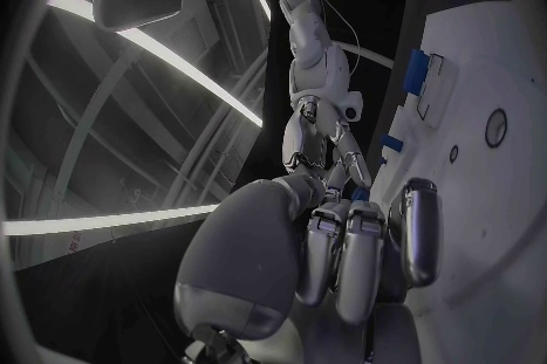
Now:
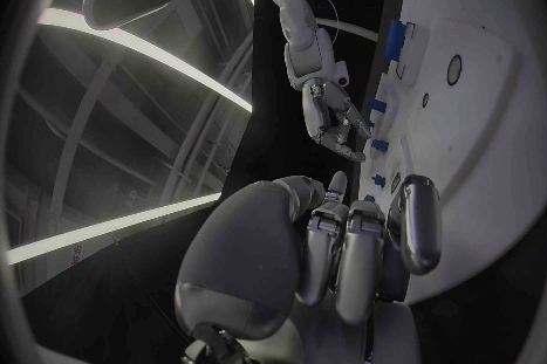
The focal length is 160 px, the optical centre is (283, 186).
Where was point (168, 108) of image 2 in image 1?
[179, 113]
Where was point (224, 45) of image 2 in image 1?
[239, 58]
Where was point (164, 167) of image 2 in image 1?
[171, 171]
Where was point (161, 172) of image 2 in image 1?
[167, 175]
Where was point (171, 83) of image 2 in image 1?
[185, 89]
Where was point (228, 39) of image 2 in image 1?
[244, 53]
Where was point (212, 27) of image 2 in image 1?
[229, 39]
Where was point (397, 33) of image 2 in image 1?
[419, 64]
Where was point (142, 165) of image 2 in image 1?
[149, 165]
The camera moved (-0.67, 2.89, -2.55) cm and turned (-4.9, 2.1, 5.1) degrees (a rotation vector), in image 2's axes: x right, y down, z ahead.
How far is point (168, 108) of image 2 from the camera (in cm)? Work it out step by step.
Match in image 1: (179, 113)
Lens distortion: too large to triangulate
Estimated depth ≈ 215.5 cm
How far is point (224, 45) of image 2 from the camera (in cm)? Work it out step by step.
Match in image 1: (239, 58)
Lens distortion: too large to triangulate
Estimated depth ≈ 252.1 cm
